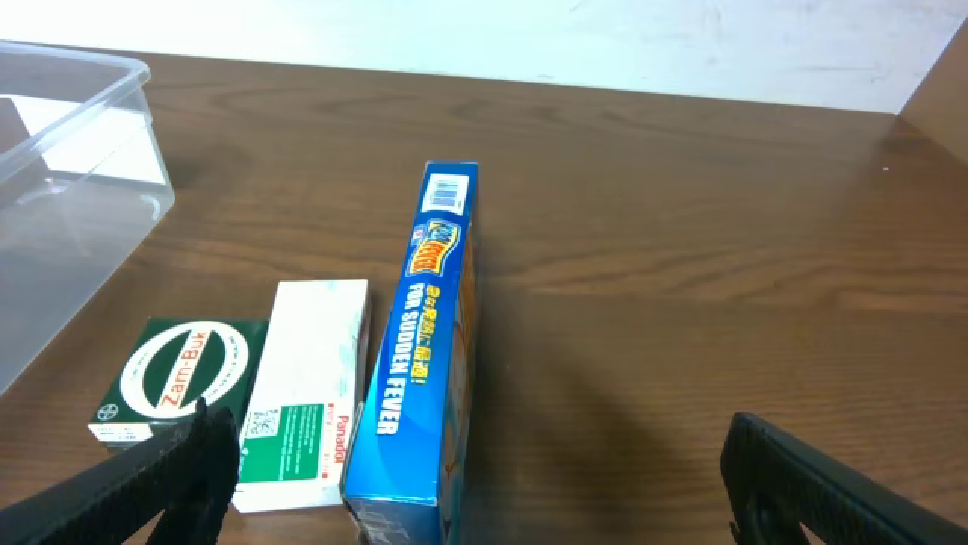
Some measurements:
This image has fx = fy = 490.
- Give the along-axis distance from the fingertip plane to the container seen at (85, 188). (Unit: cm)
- 19.9cm
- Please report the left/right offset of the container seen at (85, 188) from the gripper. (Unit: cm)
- 22.7cm to the left
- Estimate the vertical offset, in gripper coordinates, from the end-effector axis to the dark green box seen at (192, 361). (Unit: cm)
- 6.9cm down
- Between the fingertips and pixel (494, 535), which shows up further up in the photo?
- the fingertips
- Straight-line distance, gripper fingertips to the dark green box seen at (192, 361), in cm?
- 20.1cm
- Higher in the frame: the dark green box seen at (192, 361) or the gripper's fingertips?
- the dark green box seen at (192, 361)
